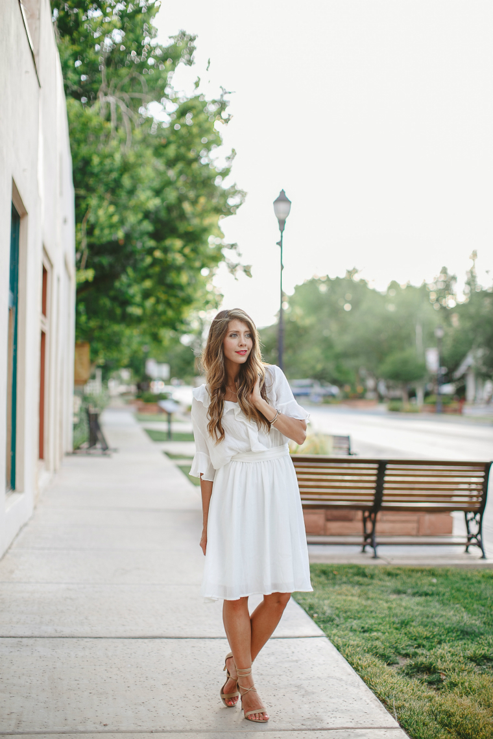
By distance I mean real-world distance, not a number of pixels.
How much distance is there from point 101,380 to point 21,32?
41.3 metres

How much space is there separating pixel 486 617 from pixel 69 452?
11338mm

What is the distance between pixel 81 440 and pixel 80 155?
766 cm

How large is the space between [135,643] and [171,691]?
69 cm

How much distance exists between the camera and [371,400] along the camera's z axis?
5447 cm

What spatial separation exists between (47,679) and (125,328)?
691 inches

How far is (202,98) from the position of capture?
15227 millimetres

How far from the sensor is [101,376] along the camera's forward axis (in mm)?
46375

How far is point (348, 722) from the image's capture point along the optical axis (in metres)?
3.02

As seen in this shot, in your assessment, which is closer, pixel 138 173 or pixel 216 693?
pixel 216 693

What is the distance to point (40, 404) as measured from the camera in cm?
1044

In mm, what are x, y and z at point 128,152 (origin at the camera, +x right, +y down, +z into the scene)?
(-2531, -4679, 13648)

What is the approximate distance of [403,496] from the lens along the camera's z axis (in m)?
6.11

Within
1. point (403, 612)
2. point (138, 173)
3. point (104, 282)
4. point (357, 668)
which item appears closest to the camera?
point (357, 668)

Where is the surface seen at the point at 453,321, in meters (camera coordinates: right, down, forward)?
(21.70, -5.08, 66.69)

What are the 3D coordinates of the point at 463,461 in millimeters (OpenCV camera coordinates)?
(2132, 902, 6238)

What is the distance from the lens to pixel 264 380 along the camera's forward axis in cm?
320

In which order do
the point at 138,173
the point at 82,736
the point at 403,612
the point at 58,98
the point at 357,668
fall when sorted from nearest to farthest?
1. the point at 82,736
2. the point at 357,668
3. the point at 403,612
4. the point at 58,98
5. the point at 138,173

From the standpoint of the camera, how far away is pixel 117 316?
59.3 feet

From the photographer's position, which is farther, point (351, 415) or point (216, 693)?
point (351, 415)

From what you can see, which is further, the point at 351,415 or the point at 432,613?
the point at 351,415

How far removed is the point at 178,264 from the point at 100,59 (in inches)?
230

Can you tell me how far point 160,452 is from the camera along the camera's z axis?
50.0 feet
